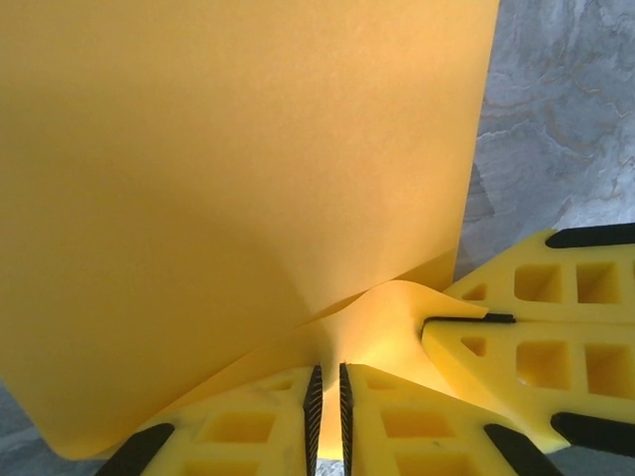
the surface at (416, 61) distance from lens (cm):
8
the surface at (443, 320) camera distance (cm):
10
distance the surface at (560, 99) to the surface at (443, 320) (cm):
8
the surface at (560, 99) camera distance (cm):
12
